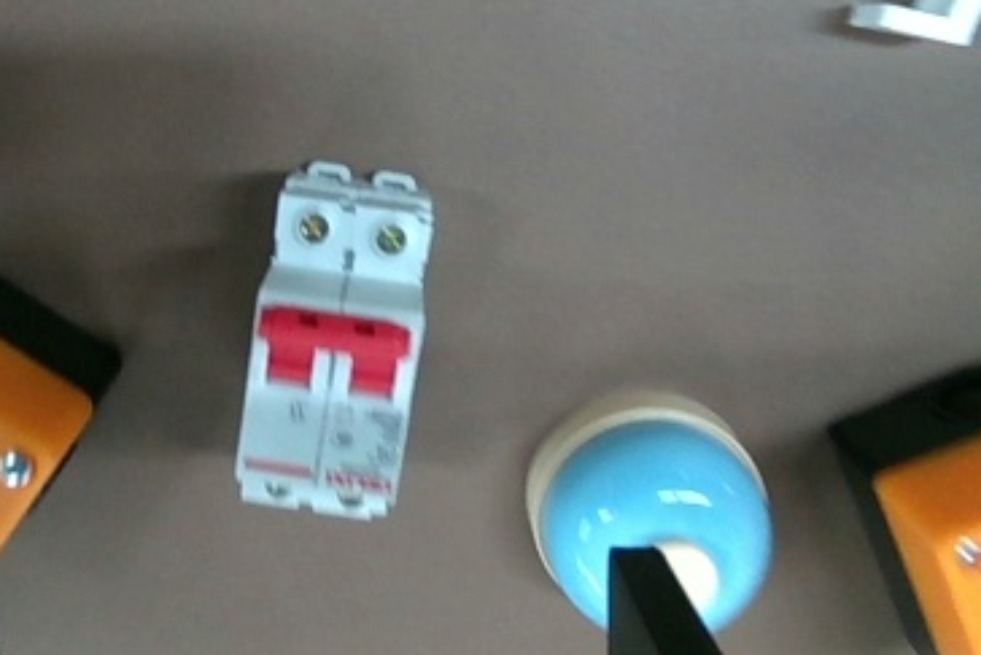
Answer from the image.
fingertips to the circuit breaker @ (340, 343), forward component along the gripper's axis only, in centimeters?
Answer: 5.4 centimeters
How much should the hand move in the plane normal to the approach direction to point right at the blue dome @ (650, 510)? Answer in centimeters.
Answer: 8.0 centimeters to the right, then 2.9 centimeters down
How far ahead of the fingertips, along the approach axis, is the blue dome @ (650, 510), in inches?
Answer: 3.4 inches
